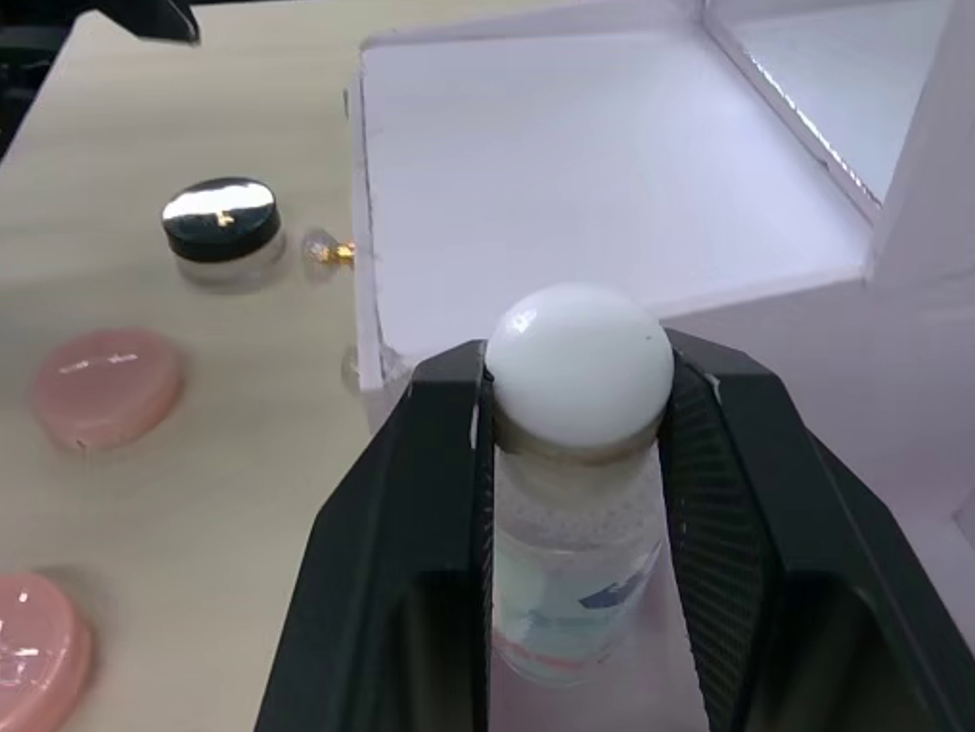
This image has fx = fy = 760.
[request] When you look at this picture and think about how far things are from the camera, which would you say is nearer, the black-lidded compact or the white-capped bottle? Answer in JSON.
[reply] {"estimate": "white-capped bottle"}
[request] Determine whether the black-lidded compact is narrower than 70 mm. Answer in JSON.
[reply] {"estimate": true}
